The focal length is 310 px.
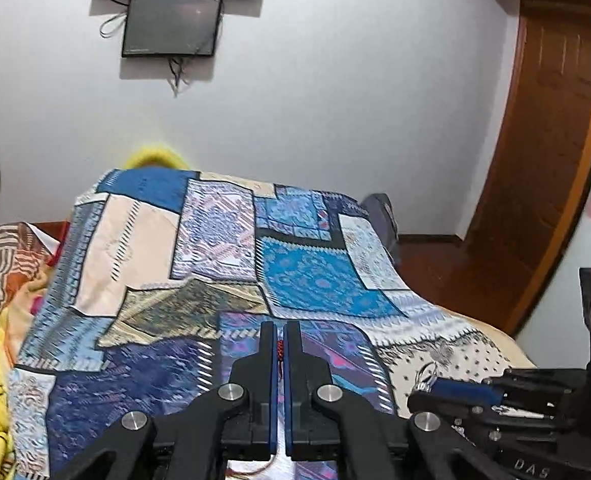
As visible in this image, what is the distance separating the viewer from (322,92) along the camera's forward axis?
1.394 m

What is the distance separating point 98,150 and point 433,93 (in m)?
1.806

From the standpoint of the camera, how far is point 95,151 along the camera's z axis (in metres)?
1.174

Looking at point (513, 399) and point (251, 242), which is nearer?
point (513, 399)

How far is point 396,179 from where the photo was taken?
5.872ft

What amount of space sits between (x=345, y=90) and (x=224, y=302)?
1.341m

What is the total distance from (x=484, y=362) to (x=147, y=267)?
584 mm

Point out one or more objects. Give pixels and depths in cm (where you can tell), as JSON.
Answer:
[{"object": "wall screen", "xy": [171, 25], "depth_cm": 96.4}, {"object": "thin red cord", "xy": [280, 349]}, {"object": "white-lined jewelry box", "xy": [266, 471], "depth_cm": 20.9}, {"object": "wooden door", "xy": [539, 149], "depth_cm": 144.4}]

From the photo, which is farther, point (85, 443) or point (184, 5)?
point (184, 5)

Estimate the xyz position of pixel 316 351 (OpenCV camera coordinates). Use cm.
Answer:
(2.5, 13.3, 35.6)

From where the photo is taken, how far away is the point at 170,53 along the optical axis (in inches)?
40.47

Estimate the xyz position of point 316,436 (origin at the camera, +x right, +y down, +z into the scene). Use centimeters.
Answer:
(0.5, 4.7, 6.4)

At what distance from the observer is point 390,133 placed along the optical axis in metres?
1.617

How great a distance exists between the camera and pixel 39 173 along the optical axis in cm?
109.6

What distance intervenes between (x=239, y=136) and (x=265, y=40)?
475mm

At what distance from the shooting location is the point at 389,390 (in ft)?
1.081

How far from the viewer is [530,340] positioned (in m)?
1.017

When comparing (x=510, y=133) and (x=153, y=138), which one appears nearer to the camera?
(x=153, y=138)
